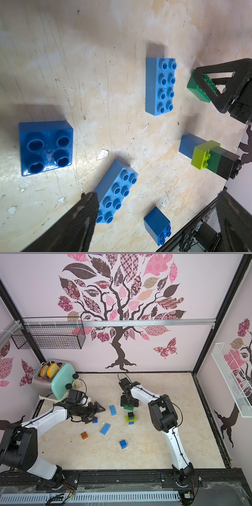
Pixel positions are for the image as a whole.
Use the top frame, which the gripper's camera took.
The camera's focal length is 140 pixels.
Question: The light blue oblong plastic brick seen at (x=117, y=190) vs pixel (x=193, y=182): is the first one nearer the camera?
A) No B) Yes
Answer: B

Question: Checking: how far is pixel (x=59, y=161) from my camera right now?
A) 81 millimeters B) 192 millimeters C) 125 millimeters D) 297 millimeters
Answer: C

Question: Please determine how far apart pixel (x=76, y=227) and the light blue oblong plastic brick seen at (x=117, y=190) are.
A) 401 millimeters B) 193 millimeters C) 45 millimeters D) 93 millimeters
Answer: D

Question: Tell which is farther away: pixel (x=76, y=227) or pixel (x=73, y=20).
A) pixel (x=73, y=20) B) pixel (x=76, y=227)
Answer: A

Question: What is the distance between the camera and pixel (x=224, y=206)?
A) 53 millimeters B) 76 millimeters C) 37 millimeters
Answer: B

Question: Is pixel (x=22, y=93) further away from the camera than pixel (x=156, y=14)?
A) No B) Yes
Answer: A

